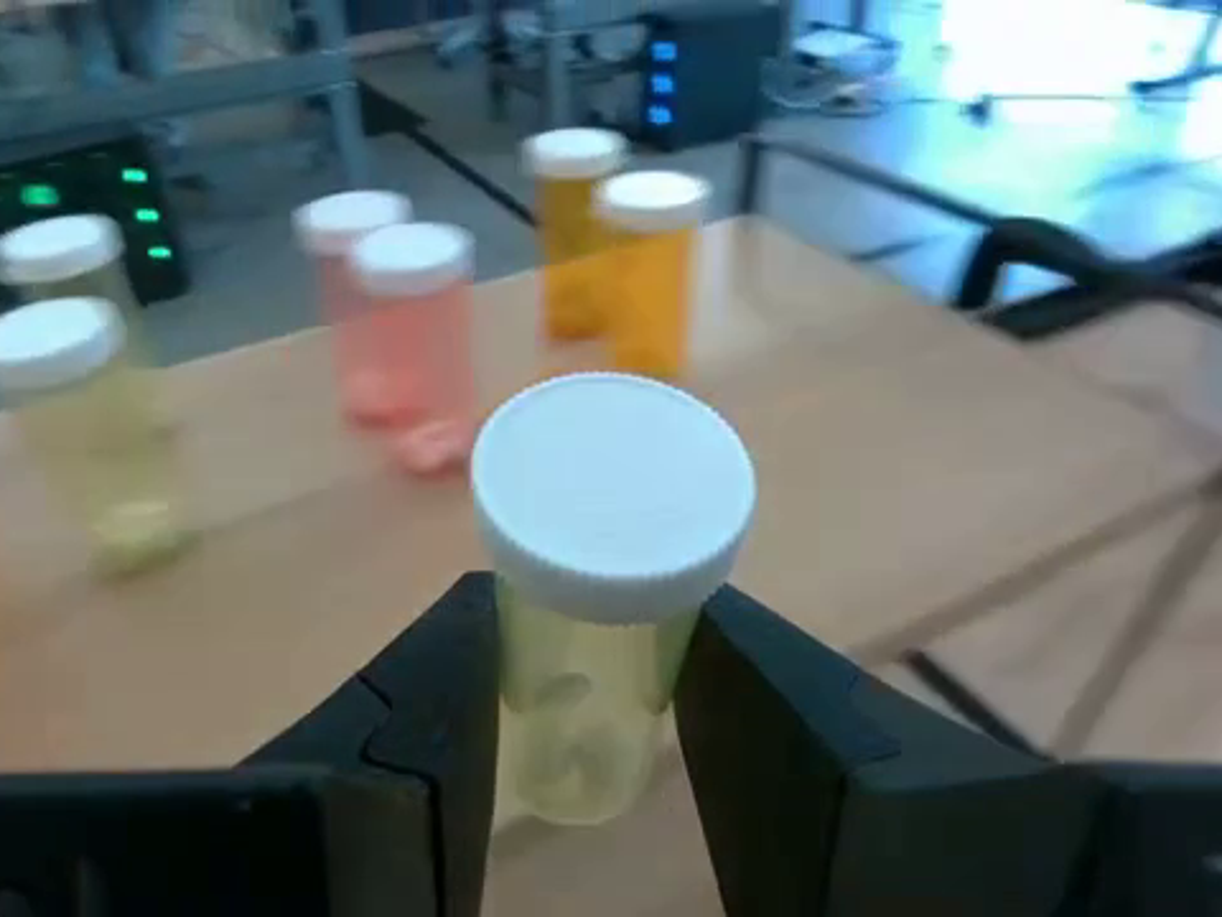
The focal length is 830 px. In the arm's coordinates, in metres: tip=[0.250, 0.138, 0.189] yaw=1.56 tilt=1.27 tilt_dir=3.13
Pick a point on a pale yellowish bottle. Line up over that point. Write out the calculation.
Pale yellowish bottle: at (602, 612)
Where the gripper would land: (578, 610)
Gap right in the image ~ -0.001 m
Gap up in the image ~ -0.023 m
Image right, in the arm's axes = (cos(yaw), sin(yaw)) = (cos(1.56), sin(1.56)) = (0.011, 1.000)
Image up, in the arm's axes = (-sin(yaw), cos(yaw)) = (-1.000, 0.011)
Move = gap right * image right + gap up * image up = -0.001 * (0.011, 1.000) + (-0.023) * (-1.000, 0.011) = (0.023, -0.001) m
Target = tip + move = (0.250, 0.138) + (0.023, -0.001) = (0.273, 0.137) m
Length of the move = sqrt(0.023**2 + (-0.001)**2) = 0.023 m
Lined up before moving (within 0.02 m)? 0.023 >= 0.02, so no
